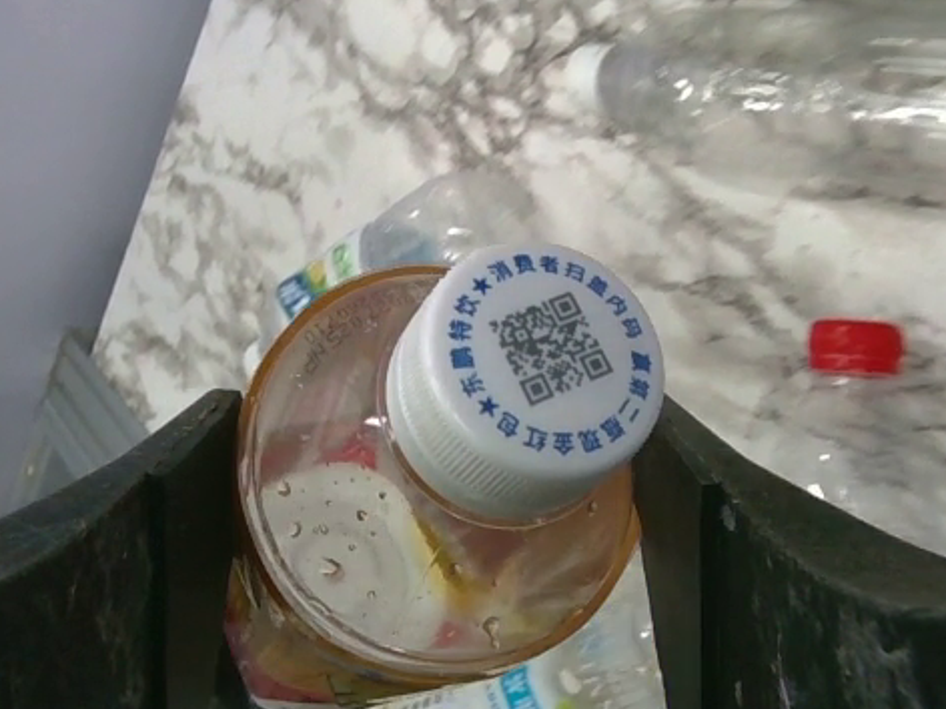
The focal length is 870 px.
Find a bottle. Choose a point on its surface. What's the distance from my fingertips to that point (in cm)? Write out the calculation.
Where the fingertips would meet: at (437, 405), depth ~ 14.9 cm
Bottle: at (455, 391), depth ~ 9.6 cm
Ahead = object depth - fingertip depth = 9.6 - 14.9 = -5.3 cm
Right of the fingertips ~ 0.4 cm
Down from the fingertips ~ -0.8 cm
Total distance = sqrt(ahead**2 + right**2 + down**2) = sqrt((-5.3)**2 + 0.4**2 + (-0.8)**2) = 5.4 cm
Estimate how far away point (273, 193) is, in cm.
58.7
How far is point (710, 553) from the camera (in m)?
0.095
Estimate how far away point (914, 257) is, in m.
0.329
